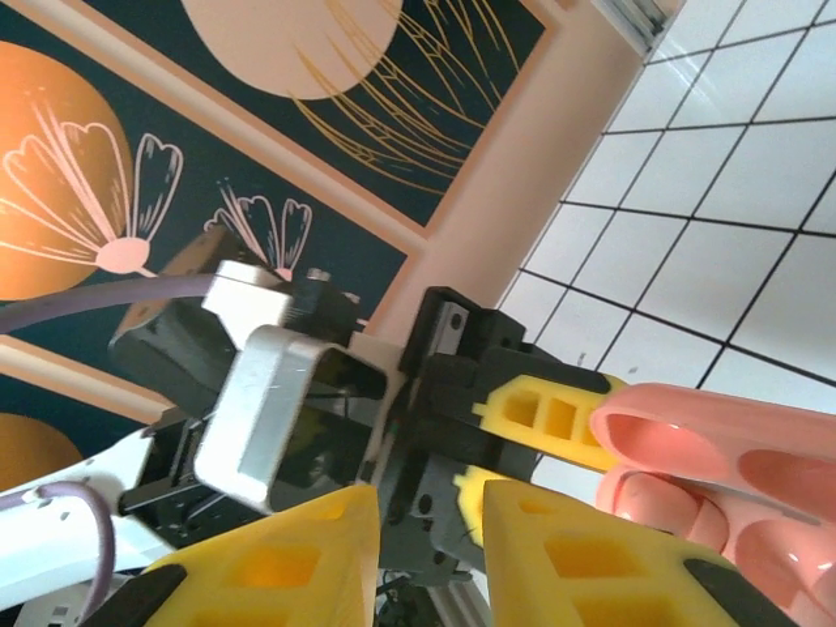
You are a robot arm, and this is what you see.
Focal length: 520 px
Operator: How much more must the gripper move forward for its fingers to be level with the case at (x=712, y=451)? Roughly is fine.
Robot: 1 cm.
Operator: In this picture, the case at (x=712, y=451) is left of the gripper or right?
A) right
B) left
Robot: A
